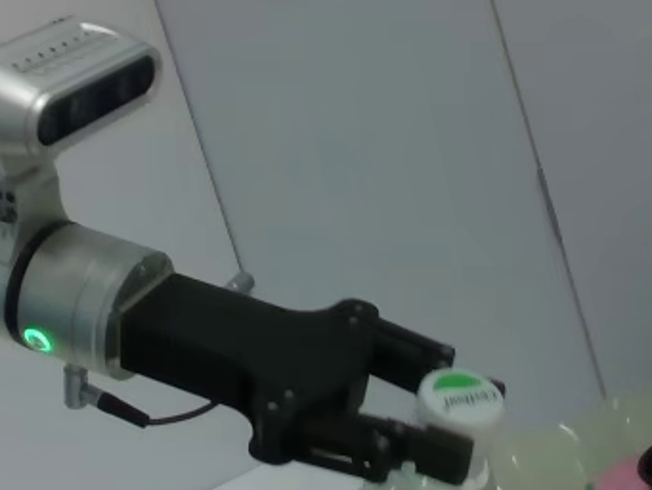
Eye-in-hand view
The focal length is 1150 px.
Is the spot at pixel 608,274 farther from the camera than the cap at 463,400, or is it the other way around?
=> spot at pixel 608,274
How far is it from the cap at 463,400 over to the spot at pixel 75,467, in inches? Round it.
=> 24
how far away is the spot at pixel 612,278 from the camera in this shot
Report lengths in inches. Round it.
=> 28
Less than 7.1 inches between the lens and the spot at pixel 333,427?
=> no
